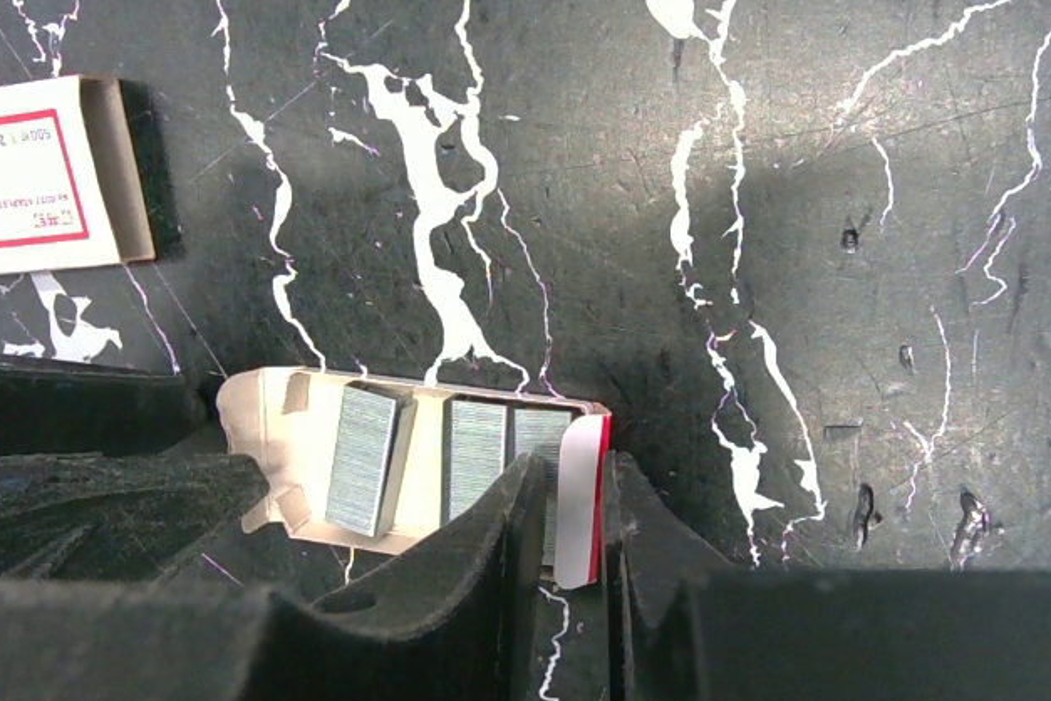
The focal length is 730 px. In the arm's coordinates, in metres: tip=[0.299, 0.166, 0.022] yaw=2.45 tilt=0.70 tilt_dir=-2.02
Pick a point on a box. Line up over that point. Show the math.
Box: pixel (17, 170)
Going straight down, the gripper lands at: (569, 469)
Gap right in the image ~ -0.120 m
Gap up in the image ~ 0.062 m
Image right, in the arm's axes = (cos(yaw), sin(yaw)) = (cos(2.45), sin(2.45)) = (-0.770, 0.638)
Image up, in the arm's axes = (-sin(yaw), cos(yaw)) = (-0.638, -0.770)
Move = gap right * image right + gap up * image up = -0.120 * (-0.770, 0.638) + 0.062 * (-0.638, -0.770) = (0.053, -0.124) m
Target = tip + move = (0.299, 0.166) + (0.053, -0.124) = (0.352, 0.042) m
Distance to move = sqrt(0.053**2 + (-0.124)**2) = 0.135 m
Already lined up (within 0.02 m)? 0.135 >= 0.02, so no
